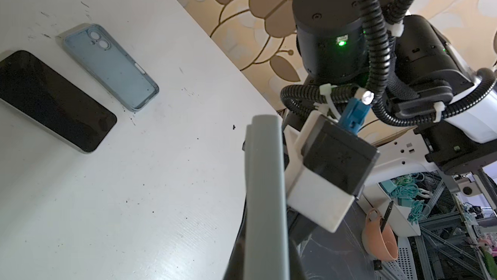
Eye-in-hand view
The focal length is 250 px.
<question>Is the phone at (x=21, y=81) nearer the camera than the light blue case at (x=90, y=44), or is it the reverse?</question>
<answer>Going with the phone.</answer>
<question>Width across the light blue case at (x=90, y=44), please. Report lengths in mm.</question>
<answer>Looks like 71 millimetres.</answer>
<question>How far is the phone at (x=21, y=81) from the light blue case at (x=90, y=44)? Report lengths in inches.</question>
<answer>Estimated: 4.7 inches.</answer>
